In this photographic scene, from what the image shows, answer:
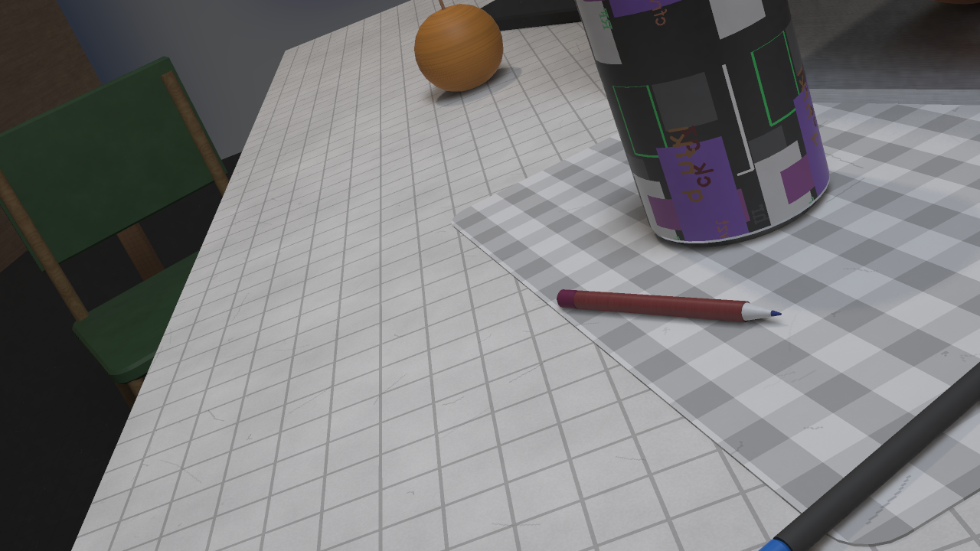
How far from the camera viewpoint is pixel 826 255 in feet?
1.190

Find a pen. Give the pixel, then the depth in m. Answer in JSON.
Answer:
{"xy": [664, 305], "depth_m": 0.362}

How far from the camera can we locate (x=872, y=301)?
1.077 ft

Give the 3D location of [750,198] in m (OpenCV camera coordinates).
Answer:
(0.097, -0.029, 0.382)

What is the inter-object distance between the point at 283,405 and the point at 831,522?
0.236m

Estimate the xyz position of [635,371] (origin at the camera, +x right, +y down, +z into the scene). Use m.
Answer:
(0.048, 0.032, 0.342)

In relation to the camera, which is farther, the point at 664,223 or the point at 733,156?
the point at 664,223

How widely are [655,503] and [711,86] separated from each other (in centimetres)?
15.6

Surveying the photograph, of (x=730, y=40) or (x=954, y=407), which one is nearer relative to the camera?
(x=954, y=407)

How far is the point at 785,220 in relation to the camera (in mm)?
387

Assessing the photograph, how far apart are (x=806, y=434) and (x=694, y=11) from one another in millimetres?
151

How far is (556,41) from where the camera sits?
778 mm

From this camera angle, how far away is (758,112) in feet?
1.212

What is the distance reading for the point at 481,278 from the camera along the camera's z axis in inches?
17.85

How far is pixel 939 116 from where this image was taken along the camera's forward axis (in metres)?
0.427

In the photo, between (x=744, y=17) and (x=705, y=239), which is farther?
(x=705, y=239)

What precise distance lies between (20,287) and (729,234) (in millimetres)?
4381

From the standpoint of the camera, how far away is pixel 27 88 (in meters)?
5.045
